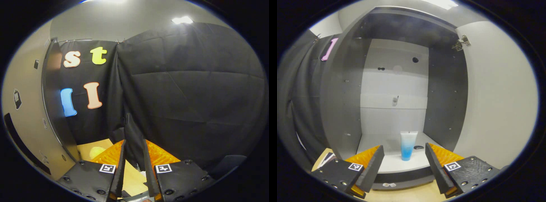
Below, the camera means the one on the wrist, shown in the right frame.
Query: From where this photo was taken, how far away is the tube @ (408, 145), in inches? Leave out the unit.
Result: 9.6
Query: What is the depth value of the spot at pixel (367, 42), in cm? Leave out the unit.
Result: 30.9
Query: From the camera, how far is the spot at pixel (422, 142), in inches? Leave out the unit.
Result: 16.1
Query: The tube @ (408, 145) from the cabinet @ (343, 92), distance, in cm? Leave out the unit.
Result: 24.9
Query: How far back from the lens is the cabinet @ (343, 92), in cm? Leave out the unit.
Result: 17.1
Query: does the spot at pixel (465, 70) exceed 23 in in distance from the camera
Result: no
